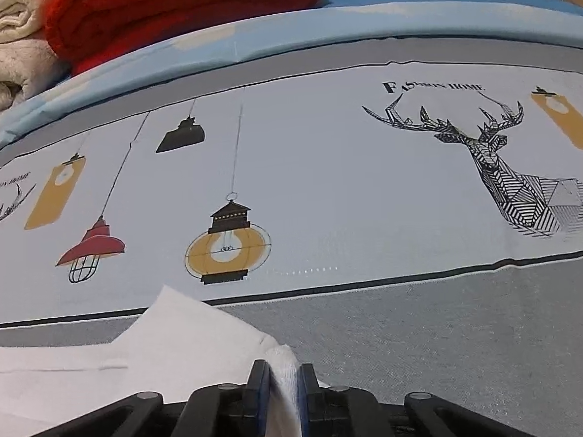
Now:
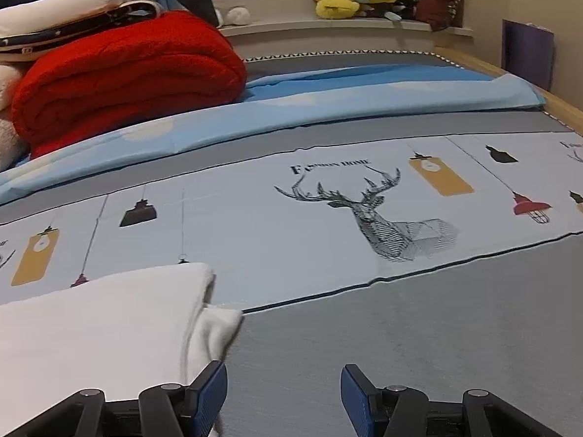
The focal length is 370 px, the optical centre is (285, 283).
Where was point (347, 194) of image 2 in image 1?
[460, 127]
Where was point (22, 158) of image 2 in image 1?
[65, 76]
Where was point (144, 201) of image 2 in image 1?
[190, 120]
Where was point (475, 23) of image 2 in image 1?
out of view
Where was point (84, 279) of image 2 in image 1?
[103, 223]
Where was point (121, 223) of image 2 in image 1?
[159, 148]
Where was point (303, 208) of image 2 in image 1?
[402, 138]
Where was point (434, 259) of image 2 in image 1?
[575, 239]
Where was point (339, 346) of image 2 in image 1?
[449, 365]
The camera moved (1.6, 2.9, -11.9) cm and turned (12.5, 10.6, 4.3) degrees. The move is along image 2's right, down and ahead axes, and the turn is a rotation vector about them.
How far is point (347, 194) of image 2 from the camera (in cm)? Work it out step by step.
Same point in image 1: (460, 127)
Lens distortion: too large to triangulate
Depth by eye ≈ 47.7 cm
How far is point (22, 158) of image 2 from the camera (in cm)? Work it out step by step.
Same point in image 1: (65, 76)
Lens distortion: too large to triangulate
Depth by eye ≈ 74.9 cm
